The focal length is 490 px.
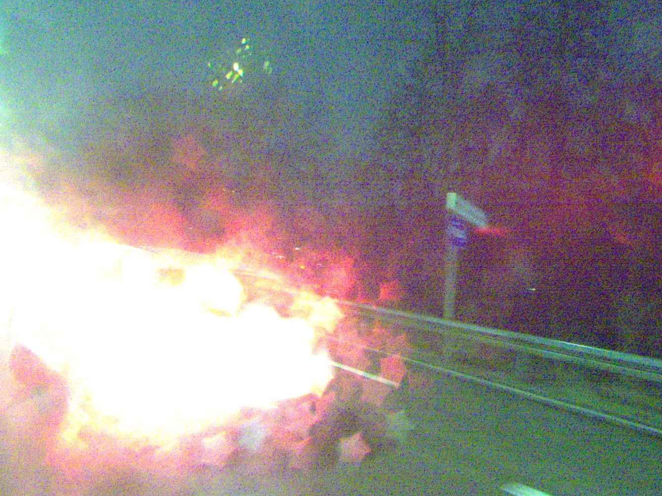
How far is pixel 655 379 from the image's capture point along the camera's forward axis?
6.16 meters

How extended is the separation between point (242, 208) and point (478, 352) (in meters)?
14.2

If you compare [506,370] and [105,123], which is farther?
[105,123]

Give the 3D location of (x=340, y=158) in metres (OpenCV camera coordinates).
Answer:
(0.49, -4.01, 23.02)

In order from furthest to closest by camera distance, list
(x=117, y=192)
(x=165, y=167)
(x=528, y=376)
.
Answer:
1. (x=117, y=192)
2. (x=165, y=167)
3. (x=528, y=376)

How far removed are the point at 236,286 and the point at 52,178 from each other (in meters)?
66.0

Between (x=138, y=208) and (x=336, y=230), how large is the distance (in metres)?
17.6

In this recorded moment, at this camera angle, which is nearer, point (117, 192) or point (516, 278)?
point (516, 278)

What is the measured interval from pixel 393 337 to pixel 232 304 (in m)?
8.27

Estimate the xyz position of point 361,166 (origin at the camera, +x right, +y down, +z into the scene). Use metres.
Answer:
(1.58, -3.99, 25.05)

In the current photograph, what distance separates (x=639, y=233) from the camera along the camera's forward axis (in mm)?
20082

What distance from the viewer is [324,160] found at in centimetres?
2288

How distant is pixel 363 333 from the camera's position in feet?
36.1

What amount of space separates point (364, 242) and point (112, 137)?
2691 centimetres

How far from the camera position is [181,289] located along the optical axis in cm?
363

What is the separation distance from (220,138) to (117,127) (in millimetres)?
23559

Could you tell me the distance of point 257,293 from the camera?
5047mm

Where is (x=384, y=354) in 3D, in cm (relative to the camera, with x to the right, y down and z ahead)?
(105, 201, 940)

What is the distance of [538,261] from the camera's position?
780 inches

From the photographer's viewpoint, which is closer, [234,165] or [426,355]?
[426,355]

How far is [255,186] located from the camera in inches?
933

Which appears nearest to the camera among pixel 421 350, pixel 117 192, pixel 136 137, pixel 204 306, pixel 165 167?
pixel 204 306

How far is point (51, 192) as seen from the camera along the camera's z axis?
193 feet
